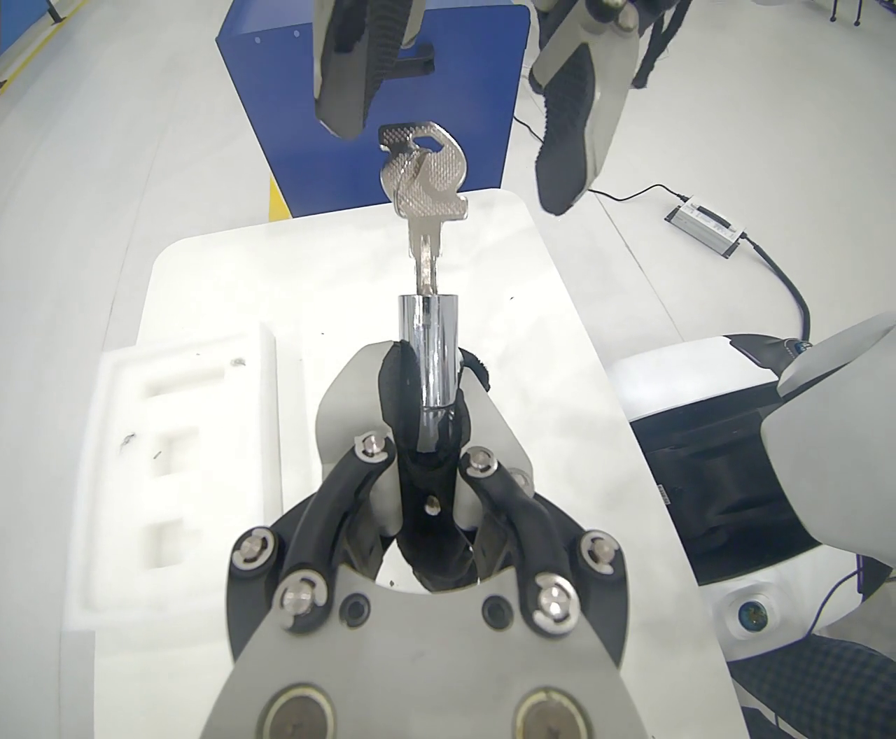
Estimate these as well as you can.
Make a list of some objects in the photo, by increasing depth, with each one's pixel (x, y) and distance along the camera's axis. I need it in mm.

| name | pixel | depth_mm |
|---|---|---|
| white foam tray | [180, 458] | 342 |
| blue metal cabinet | [265, 46] | 392 |
| silver power adapter | [693, 217] | 1274 |

